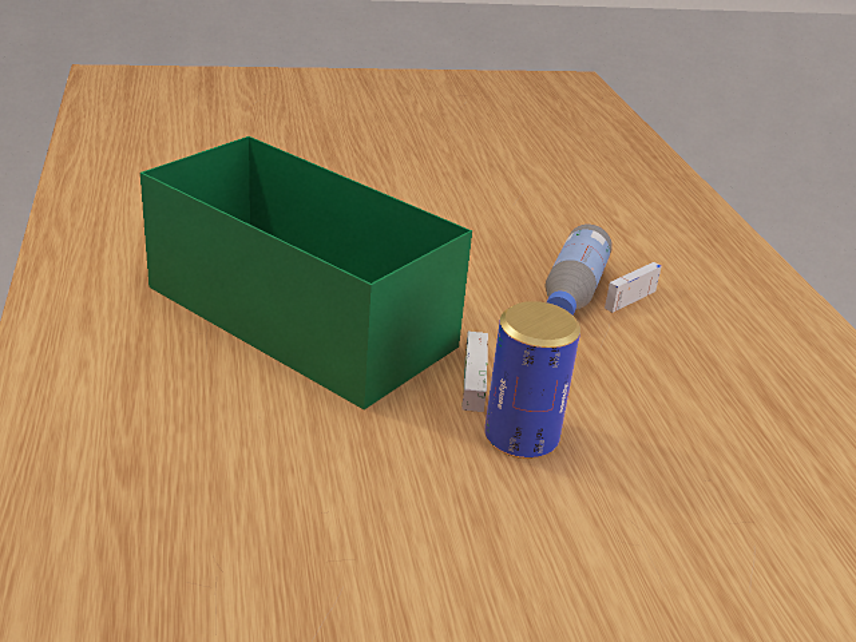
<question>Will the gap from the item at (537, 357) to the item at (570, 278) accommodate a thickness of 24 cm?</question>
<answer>no</answer>
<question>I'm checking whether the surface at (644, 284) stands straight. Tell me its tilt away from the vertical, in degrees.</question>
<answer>0</answer>
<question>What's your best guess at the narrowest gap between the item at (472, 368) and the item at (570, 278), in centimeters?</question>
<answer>8</answer>
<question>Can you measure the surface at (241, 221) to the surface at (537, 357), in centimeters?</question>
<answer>30</answer>
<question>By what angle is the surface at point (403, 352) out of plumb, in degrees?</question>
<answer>0</answer>
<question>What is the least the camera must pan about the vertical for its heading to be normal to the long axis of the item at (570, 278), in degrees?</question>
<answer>71</answer>
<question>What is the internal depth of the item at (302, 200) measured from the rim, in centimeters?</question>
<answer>13</answer>
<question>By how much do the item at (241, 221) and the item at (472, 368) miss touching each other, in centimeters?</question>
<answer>1</answer>
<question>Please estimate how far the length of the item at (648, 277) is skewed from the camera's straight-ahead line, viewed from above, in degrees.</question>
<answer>45</answer>
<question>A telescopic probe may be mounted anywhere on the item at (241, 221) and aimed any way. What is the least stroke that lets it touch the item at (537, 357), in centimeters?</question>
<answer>9</answer>
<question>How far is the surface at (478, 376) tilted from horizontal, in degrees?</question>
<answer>0</answer>
